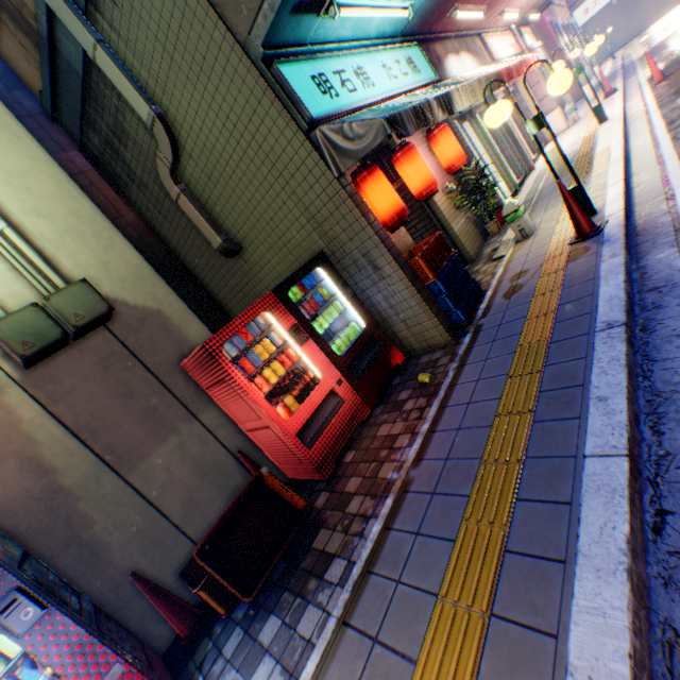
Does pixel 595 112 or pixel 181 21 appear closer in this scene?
pixel 181 21

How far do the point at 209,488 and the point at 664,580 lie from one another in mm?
3932

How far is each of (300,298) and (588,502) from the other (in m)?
3.63

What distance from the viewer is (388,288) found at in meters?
4.79

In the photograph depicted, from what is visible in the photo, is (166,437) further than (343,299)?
No

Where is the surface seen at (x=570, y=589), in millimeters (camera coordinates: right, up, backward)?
(1128, -1222, -1667)

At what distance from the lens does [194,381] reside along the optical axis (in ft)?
13.9

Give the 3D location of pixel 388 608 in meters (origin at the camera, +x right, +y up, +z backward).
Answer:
(0.31, -1.74, -2.20)

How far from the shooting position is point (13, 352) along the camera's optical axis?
9.93ft

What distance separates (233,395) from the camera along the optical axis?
3.87 metres

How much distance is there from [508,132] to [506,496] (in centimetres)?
1159

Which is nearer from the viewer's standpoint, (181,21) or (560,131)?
(181,21)

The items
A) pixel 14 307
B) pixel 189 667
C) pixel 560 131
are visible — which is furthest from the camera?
pixel 560 131

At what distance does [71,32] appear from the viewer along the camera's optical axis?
4.68 meters

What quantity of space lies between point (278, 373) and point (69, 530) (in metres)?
2.44

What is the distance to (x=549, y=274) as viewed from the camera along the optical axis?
14.6ft

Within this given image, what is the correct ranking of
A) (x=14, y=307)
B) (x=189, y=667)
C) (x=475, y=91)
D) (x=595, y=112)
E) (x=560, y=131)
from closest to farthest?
(x=189, y=667)
(x=14, y=307)
(x=475, y=91)
(x=595, y=112)
(x=560, y=131)

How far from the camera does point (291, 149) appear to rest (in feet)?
14.0

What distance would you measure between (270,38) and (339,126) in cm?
118

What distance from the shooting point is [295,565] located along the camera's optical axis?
3.15 meters

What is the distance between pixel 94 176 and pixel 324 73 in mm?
5090

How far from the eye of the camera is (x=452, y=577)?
2088mm

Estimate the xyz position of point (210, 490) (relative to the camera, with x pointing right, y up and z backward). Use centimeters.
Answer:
(-152, -177, -400)
